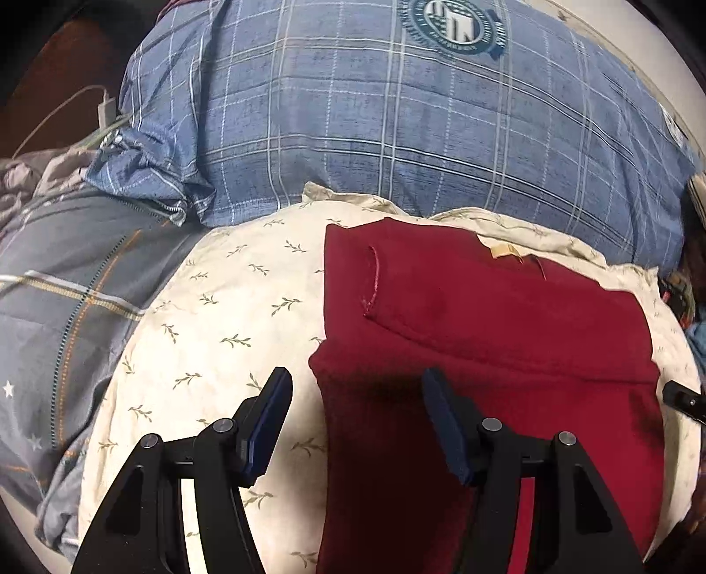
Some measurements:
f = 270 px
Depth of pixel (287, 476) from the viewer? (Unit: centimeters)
Pixel (287, 476) appears at a camera distance of 13.4 centimeters.

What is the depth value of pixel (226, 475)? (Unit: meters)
The z-distance from the camera to pixel (226, 475) is 0.055 meters.

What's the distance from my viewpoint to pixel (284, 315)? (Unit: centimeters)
Pixel (284, 315) appears at a camera distance of 21.4 centimeters.

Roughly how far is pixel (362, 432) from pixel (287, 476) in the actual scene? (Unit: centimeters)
Measured point to point, pixel (362, 432) and pixel (287, 476) are 5.4 centimeters apart.

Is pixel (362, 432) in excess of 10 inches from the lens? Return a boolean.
False

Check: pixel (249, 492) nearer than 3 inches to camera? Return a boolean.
False

